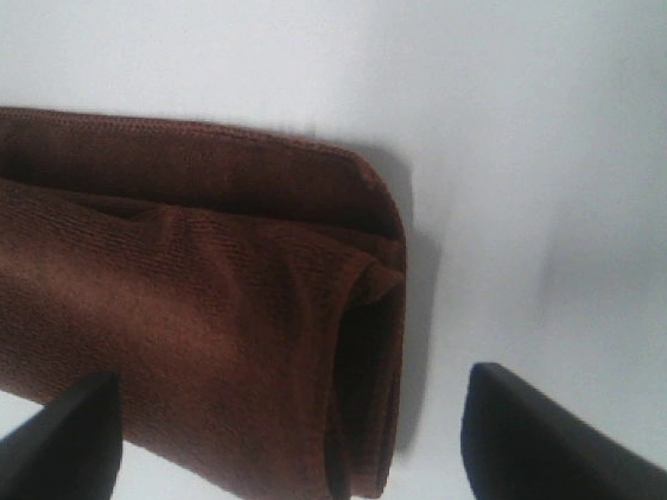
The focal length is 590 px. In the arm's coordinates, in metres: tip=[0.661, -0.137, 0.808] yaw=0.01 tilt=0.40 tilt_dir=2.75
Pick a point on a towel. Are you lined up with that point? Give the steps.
Towel: pixel (220, 265)
Where the gripper would land: (353, 330)
Gap right in the image: about -0.036 m
Gap up in the image: about 0.018 m
Image right, in the arm's axes = (cos(yaw), sin(yaw)) = (cos(0.01), sin(0.01)) = (1.000, 0.010)
Image up, in the arm's axes = (-sin(yaw), cos(yaw)) = (-0.010, 1.000)
Move = gap right * image right + gap up * image up = -0.036 * (1.000, 0.010) + 0.018 * (-0.010, 1.000) = (-0.036, 0.018) m
Target = tip + move = (0.661, -0.137) + (-0.036, 0.018) = (0.625, -0.119) m
Distance to move = sqrt((-0.036)^2 + 0.018^2) = 0.040 m
Lined up (within 0.02 m)? 0.040 >= 0.02, so no
